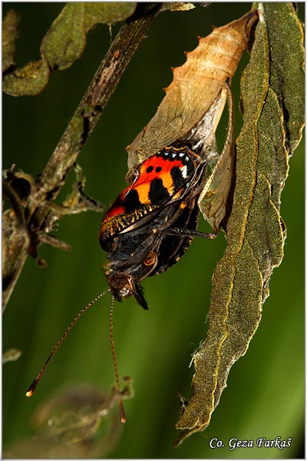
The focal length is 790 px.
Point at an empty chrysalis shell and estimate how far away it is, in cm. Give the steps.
Pixel: (199, 107)
Edges: (203, 214), (245, 14)
Size in the image = √((245 - 203)² + (214 - 14)²) = 204 px
Actual size ≈ 2.0 cm
Distance = focal length · actual size / size in the image = 790 · 2.0 / 204 = 7.7 cm
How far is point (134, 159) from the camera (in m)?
0.080
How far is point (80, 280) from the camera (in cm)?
8.9
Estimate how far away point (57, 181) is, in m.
0.071
